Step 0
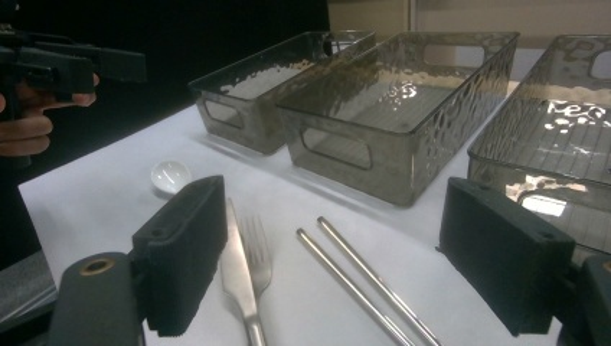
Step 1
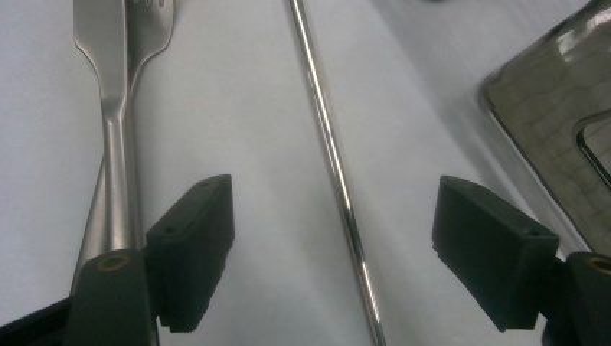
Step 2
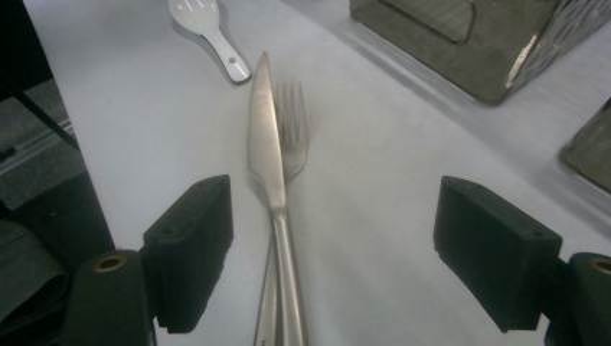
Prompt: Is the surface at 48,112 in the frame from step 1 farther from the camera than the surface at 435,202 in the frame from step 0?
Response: nope

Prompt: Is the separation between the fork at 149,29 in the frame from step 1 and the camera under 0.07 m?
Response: nope

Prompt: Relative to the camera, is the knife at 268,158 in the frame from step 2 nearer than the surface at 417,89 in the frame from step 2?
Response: yep

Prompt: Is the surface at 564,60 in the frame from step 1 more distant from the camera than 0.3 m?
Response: nope

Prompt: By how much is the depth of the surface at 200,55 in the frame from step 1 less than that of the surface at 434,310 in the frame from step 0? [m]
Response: 0.050

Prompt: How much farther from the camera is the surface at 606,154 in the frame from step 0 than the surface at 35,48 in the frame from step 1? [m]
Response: 0.133

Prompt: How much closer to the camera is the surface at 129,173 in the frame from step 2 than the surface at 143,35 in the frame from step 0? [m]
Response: 0.591

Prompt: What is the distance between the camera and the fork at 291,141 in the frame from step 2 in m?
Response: 0.214

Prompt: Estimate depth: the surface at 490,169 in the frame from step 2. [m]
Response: 0.187

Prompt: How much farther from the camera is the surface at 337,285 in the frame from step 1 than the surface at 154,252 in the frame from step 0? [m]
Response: 0.079

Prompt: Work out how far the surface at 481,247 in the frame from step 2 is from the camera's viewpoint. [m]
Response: 0.077

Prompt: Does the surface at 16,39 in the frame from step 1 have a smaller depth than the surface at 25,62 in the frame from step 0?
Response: yep

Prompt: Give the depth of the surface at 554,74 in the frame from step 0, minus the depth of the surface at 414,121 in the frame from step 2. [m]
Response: 0.144

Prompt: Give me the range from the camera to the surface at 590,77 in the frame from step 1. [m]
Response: 0.101

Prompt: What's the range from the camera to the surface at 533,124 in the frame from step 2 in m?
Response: 0.198

